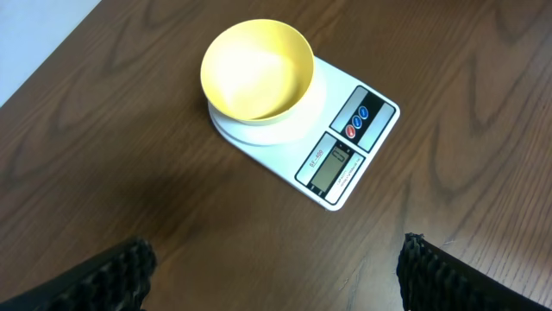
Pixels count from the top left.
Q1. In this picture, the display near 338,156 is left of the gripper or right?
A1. Right

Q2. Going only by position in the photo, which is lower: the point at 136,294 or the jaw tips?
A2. The point at 136,294

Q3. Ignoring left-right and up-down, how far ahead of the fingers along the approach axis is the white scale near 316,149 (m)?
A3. Around 0.221 meters

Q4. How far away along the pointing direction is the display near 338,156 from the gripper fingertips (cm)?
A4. Around 21.7 centimeters

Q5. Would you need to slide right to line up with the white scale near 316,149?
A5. Yep

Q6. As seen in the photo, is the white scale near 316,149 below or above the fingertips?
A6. Above

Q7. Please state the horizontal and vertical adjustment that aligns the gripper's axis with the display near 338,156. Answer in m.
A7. Right: 0.069 meters, down: 0.070 meters

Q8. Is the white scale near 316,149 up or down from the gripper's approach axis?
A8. Down

